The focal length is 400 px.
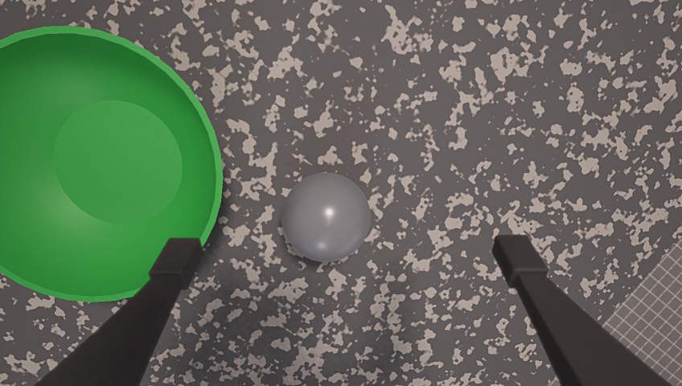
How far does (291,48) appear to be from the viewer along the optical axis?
21.6 centimetres

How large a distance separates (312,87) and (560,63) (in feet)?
0.459

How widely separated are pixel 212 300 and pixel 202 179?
0.077m

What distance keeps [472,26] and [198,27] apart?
14.7cm

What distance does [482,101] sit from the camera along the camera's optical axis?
8.98 inches

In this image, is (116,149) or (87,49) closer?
(87,49)

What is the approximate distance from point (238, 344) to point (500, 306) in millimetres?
164

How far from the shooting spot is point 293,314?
24.5 centimetres

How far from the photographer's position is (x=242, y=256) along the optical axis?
236mm

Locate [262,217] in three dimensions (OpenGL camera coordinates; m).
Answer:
(-0.045, -0.014, -0.232)

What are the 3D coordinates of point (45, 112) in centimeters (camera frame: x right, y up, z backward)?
(-15.1, 4.1, -20.6)

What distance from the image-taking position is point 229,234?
233 mm

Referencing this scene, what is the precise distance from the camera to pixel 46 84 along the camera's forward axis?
19.7cm

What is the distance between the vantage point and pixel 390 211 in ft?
0.776

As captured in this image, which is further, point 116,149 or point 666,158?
point 666,158

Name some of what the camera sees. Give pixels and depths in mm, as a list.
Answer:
- bowl (97, 162): 217 mm
- ball (326, 217): 188 mm

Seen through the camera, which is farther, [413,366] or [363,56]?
[413,366]

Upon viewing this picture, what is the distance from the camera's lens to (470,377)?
0.260m
